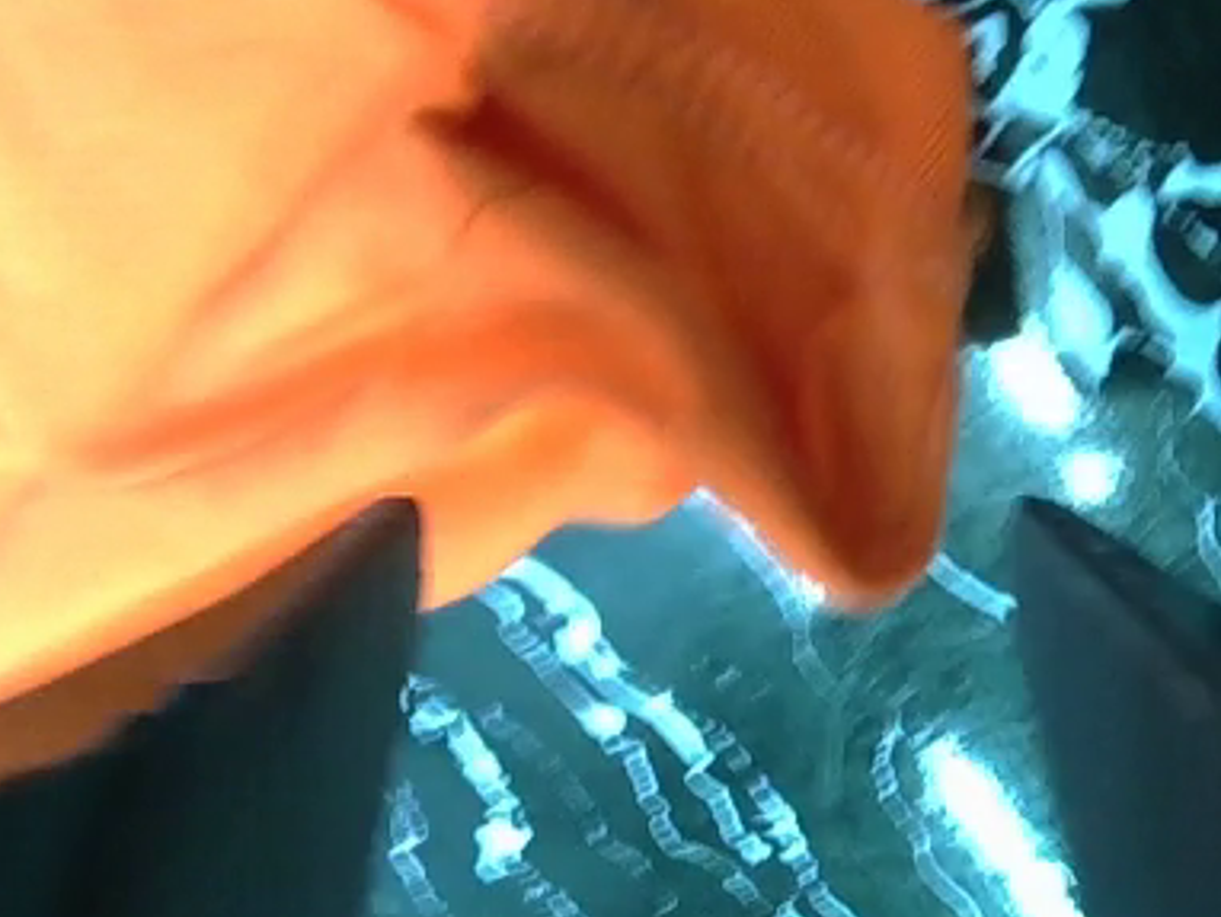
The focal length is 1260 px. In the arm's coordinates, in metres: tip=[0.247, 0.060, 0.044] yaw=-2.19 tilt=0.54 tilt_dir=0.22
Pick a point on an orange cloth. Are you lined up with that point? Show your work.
Orange cloth: at (250, 119)
Where the gripper would land: (751, 476)
Error right in the image ≈ -0.089 m
Error up in the image ≈ 0.031 m
Image right, in the arm's axes = (cos(yaw), sin(yaw)) = (cos(-2.19), sin(-2.19)) = (-0.580, -0.814)
Image up, in the arm's axes = (-sin(yaw), cos(yaw)) = (0.814, -0.580)
Move = error right × image right + error up × image up = -0.089 × (-0.580, -0.814) + 0.031 × (0.814, -0.580) = (0.077, 0.054) m
New position = tip + move = (0.247, 0.060) + (0.077, 0.054) = (0.324, 0.114) m
Distance to move = √(0.077² + 0.054²) = 0.094 m
Lined up (within 0.02 m)? 0.094 ≥ 0.02, so no
